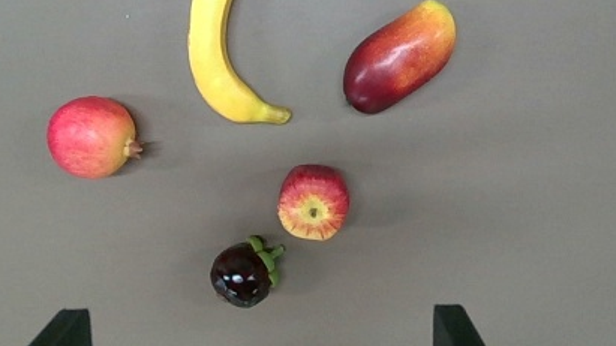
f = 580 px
the red-and-yellow mango-like fruit at pixel [409, 50] longest visible dimension:
115 millimeters.
the apple at pixel [313, 198] z distance from camera:
523 millimeters.
the apple at pixel [313, 198] width (real):
63 millimeters.
the red-and-yellow mango-like fruit at pixel [409, 50] span across:
62 millimeters.
